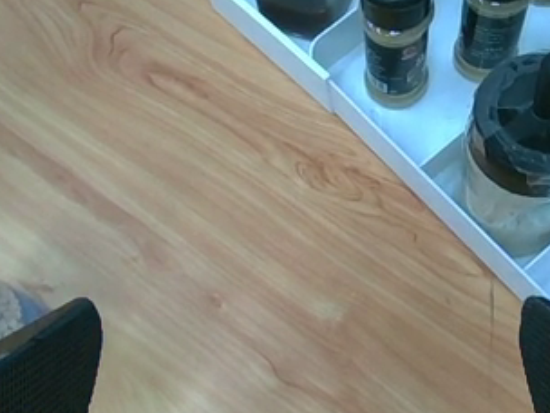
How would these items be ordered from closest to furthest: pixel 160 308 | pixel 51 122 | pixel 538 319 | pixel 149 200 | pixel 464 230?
pixel 538 319, pixel 464 230, pixel 160 308, pixel 149 200, pixel 51 122

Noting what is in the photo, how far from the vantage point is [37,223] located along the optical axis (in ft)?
1.481

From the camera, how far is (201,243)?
428 millimetres

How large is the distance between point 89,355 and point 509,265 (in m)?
0.267

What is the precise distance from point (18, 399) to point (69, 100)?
1.302ft

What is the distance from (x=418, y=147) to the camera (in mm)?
423

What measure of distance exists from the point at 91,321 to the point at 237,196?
0.944ft

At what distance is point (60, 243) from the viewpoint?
1.456 feet

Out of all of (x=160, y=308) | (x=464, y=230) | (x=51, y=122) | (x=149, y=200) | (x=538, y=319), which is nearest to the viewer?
(x=538, y=319)

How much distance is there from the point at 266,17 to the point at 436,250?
0.614ft

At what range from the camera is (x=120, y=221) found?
443mm

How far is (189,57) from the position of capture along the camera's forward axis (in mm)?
481

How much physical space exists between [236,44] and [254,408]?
0.240 m

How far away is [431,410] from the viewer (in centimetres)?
37.0

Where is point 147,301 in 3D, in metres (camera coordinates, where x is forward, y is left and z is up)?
(0.420, 0.075, -0.057)

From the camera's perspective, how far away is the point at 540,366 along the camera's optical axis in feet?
0.449

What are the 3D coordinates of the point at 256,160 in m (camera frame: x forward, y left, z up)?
(0.444, 0.011, 0.029)

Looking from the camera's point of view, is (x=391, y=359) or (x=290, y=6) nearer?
(x=391, y=359)

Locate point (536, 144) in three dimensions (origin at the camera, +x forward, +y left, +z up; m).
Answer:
(0.296, -0.112, 0.027)

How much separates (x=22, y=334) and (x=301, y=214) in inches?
12.06

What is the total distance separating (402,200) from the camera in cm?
41.8

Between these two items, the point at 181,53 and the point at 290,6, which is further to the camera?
the point at 181,53

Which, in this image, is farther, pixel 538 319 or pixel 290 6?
pixel 290 6
